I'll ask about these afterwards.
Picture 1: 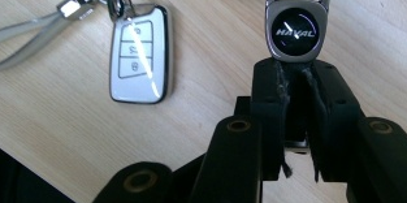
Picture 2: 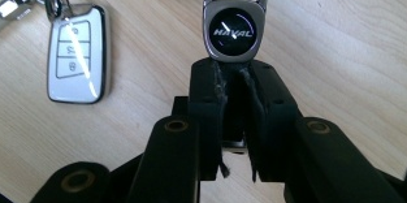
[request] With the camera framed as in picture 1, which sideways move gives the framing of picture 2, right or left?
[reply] Right.
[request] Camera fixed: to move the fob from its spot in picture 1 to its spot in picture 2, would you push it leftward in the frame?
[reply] Yes.
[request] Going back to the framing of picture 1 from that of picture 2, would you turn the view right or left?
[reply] Left.
